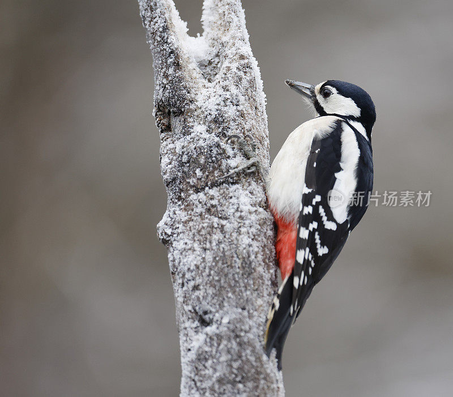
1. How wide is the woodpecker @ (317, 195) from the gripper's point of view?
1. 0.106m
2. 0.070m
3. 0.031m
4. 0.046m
2
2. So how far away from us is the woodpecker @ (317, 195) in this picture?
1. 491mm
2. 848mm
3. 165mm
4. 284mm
1
